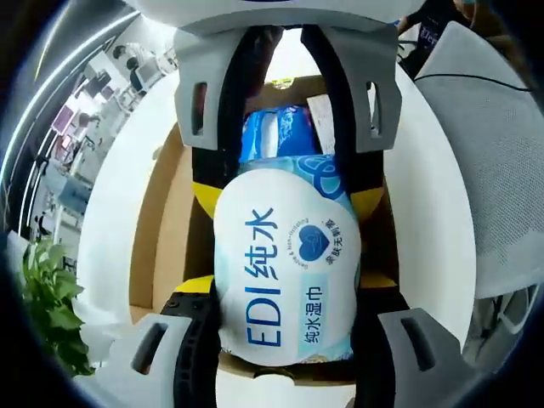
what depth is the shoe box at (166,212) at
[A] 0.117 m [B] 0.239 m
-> B
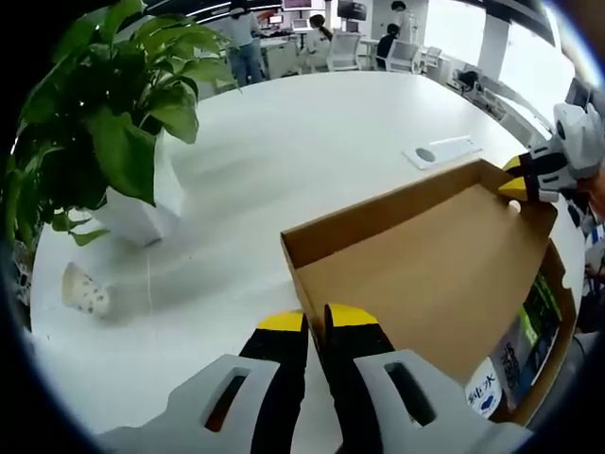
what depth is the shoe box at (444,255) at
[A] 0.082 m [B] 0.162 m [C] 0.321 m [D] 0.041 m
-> B
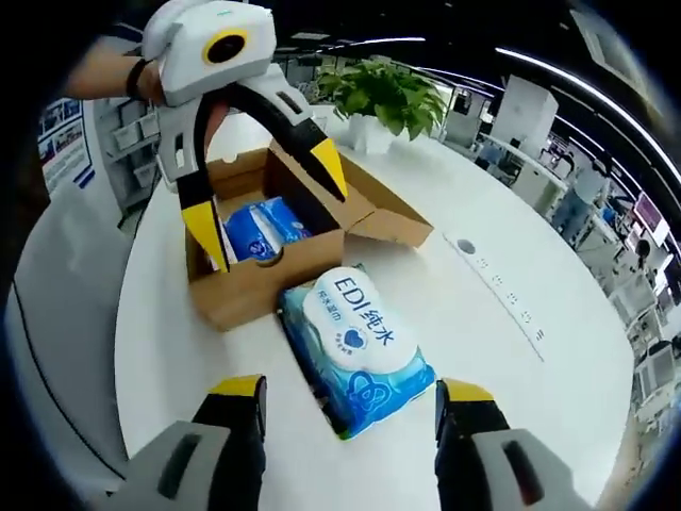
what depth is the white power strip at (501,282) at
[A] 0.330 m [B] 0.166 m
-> A
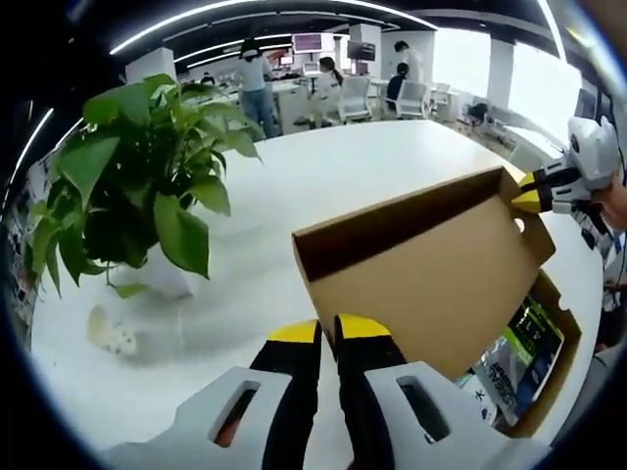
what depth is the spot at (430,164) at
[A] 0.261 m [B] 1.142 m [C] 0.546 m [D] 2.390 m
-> C
